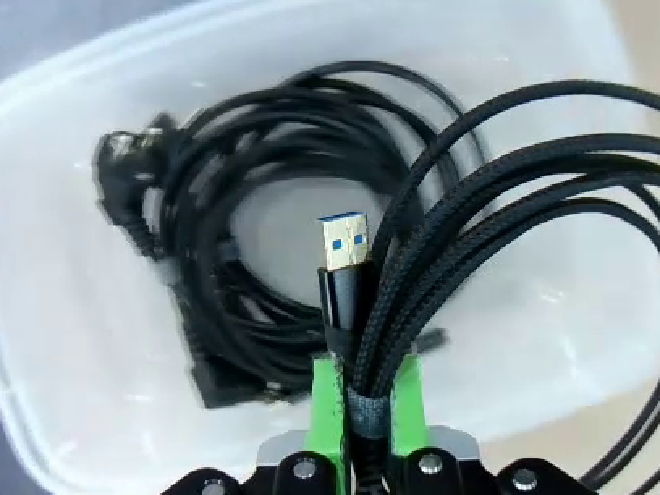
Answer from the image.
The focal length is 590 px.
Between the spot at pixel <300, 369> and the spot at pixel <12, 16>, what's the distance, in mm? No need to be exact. 1424 mm
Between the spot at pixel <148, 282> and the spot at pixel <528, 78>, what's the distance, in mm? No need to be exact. 262 mm
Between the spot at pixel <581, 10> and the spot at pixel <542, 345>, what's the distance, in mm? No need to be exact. 196 mm
